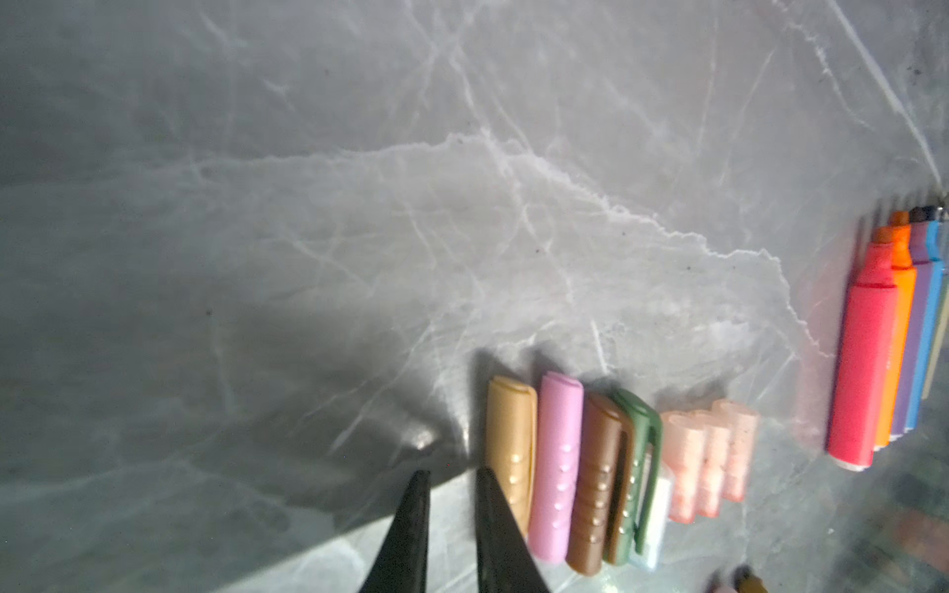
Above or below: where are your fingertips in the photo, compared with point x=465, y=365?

Below

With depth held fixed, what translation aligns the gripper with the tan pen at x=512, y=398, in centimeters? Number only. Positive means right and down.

(1.7, -2.4)

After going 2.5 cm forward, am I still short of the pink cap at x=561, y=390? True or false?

False

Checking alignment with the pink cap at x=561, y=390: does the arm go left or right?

right

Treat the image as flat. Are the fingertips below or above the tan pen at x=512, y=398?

Below

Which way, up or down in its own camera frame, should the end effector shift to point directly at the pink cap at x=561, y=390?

up

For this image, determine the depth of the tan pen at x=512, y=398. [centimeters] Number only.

9.2

